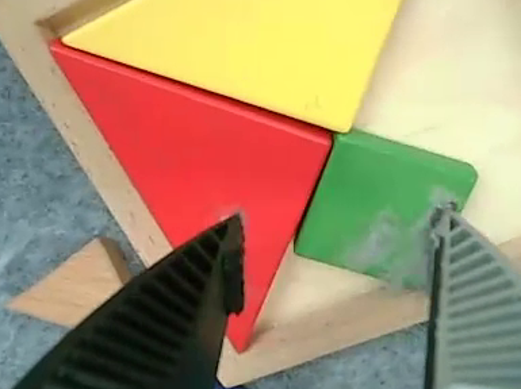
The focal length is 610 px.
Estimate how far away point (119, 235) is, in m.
0.17
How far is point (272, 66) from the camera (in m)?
0.14
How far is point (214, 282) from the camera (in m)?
0.11
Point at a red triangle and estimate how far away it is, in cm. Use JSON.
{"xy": [206, 160], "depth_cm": 14.7}
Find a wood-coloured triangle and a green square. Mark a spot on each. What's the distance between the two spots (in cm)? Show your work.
Wood-coloured triangle: pixel (76, 281), depth ≈ 16.2 cm
Green square: pixel (387, 212), depth ≈ 15.0 cm
Offset in the image plane ≈ 8.2 cm
Depth offset = 16.2 − 15.0 = 1.2 cm
Total distance = √(offset in the image plane² + depth offset²) = √(8.2² + 1.2²) = 8.3 cm
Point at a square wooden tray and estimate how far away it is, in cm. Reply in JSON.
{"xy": [30, 23], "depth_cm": 13.7}
